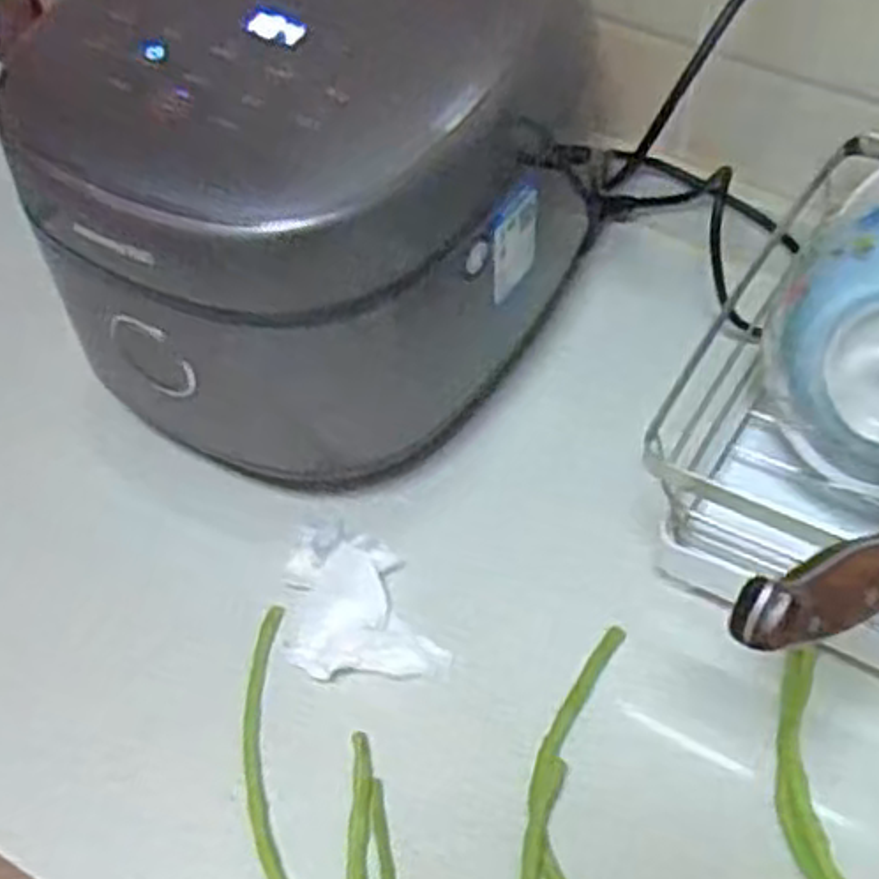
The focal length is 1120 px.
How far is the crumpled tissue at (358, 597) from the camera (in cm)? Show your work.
Endpoints: (285, 653), (449, 655)
True size ≈ 9.3 cm
Size in the image = √((449 − 285)² + (655 − 653)²) = 164 px
Distance = focal length × true size ÷ size in the image = 1120 × 9.3 ÷ 164 = 63.5 cm
